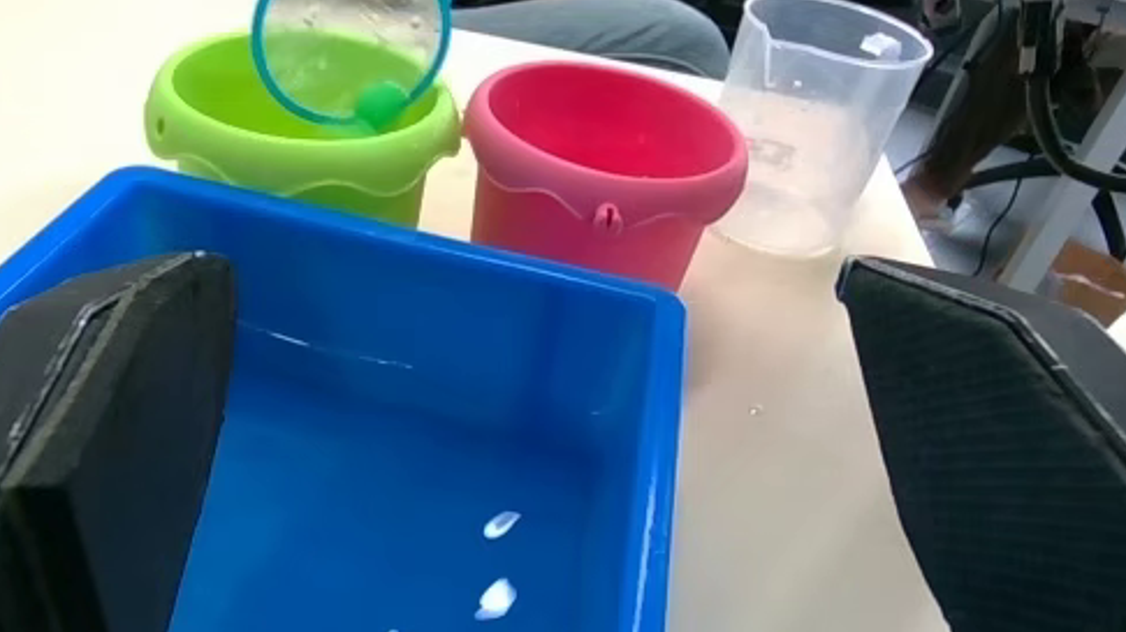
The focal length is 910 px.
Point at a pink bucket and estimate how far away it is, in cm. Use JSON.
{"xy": [635, 200], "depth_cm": 31.5}
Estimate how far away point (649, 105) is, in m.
0.398
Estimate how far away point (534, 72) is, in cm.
38.3
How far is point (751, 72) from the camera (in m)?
0.435
